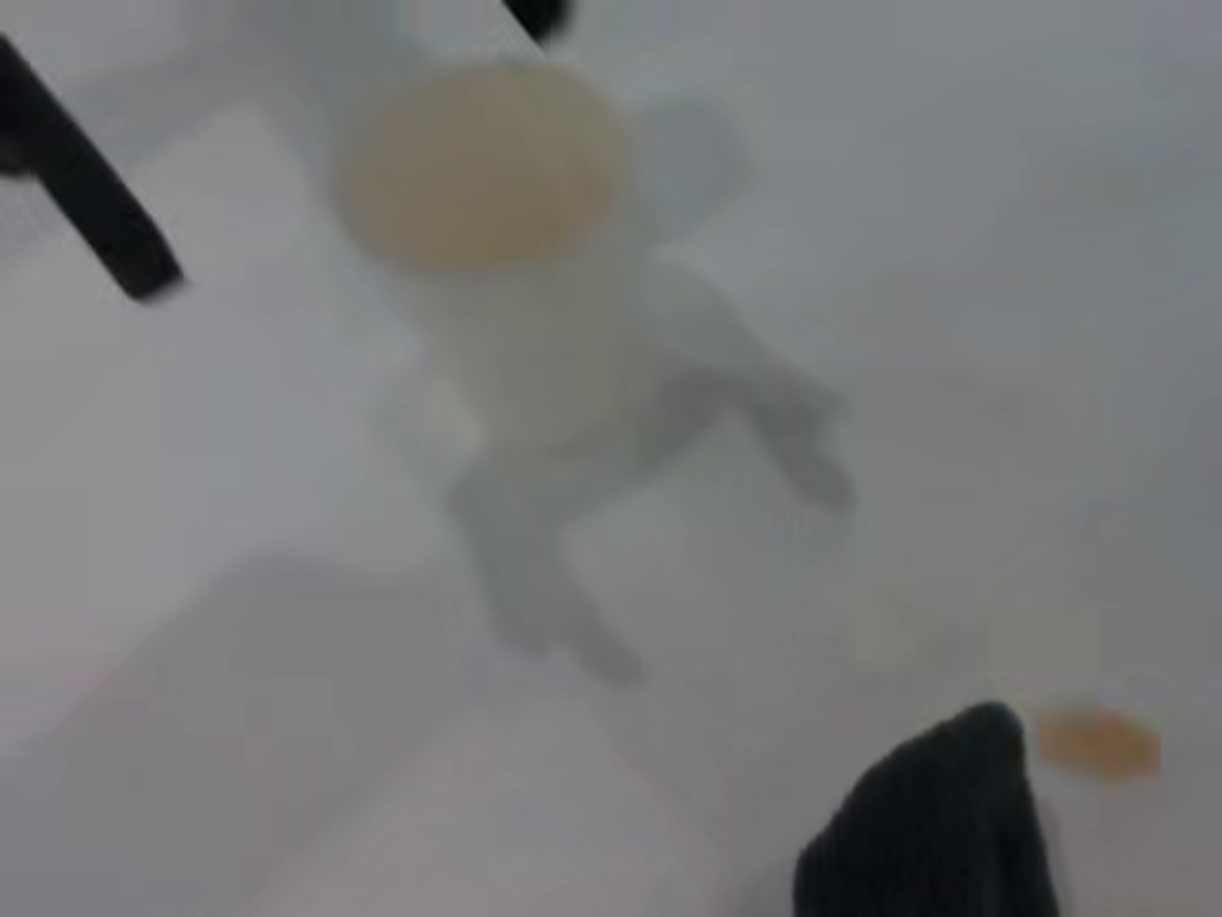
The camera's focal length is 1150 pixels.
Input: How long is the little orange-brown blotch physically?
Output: Around 2.6 centimeters long.
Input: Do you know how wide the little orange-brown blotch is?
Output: About 1.6 centimeters.
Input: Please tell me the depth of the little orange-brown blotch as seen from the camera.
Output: The depth is 26.6 centimeters.
